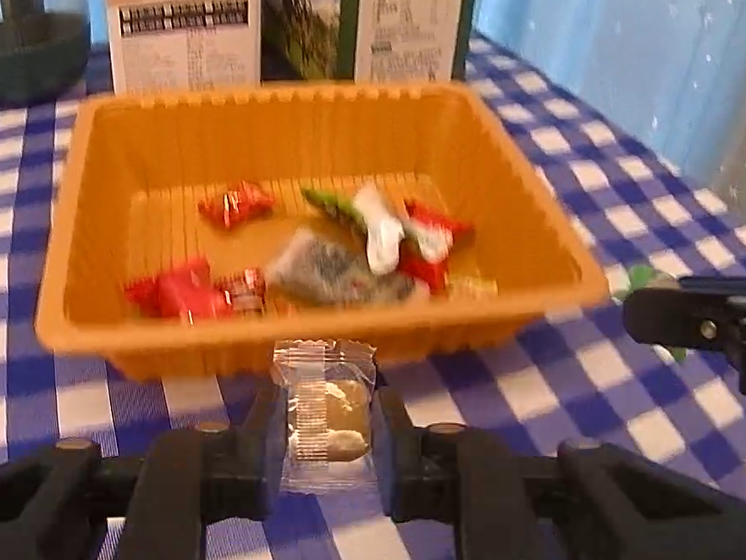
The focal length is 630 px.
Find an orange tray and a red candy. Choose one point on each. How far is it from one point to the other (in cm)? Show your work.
Orange tray: pixel (144, 159), depth: about 40.8 cm
Red candy: pixel (243, 202), depth: about 40.0 cm
Difference across the image: about 7.5 cm
Depth difference = 40.8 - 40.0 = 0.8 cm
Distance = sqrt(difference across the image^2 + depth difference^2) = sqrt(7.5^2 + 0.8^2) = 7.5 cm
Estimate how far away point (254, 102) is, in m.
0.408
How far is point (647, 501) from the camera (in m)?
0.076
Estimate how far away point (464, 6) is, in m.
0.493
